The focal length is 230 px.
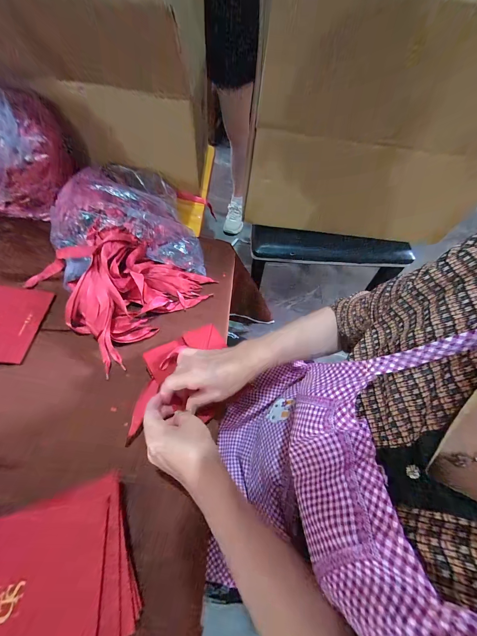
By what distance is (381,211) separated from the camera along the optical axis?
0.725 metres

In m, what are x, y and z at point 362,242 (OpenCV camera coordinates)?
(0.366, -0.221, 0.684)

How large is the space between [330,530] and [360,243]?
68.9cm

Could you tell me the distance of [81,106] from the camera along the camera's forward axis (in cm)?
56.9

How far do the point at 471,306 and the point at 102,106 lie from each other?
82.2 centimetres

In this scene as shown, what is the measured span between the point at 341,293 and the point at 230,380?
0.901m

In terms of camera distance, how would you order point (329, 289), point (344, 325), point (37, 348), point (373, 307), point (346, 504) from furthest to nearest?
point (329, 289) > point (37, 348) > point (344, 325) > point (373, 307) > point (346, 504)

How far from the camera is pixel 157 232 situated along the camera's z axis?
508 millimetres

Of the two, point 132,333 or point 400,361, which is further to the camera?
point 132,333

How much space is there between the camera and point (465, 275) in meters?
0.202

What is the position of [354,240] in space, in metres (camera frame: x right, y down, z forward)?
(0.343, -0.229, 0.687)

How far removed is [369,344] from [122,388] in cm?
37.0

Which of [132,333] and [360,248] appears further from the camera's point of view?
[360,248]

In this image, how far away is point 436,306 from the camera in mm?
210

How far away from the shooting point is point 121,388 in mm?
382

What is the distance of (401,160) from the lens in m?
0.543

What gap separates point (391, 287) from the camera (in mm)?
295

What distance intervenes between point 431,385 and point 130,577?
0.367 m

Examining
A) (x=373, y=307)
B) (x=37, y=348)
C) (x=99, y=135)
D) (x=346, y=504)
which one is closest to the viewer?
(x=346, y=504)

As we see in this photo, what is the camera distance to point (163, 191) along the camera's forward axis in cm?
67.3

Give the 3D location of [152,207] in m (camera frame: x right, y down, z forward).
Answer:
(-0.208, -0.265, 0.559)

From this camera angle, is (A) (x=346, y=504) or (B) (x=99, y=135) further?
(B) (x=99, y=135)

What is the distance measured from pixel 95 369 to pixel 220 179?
1462 mm
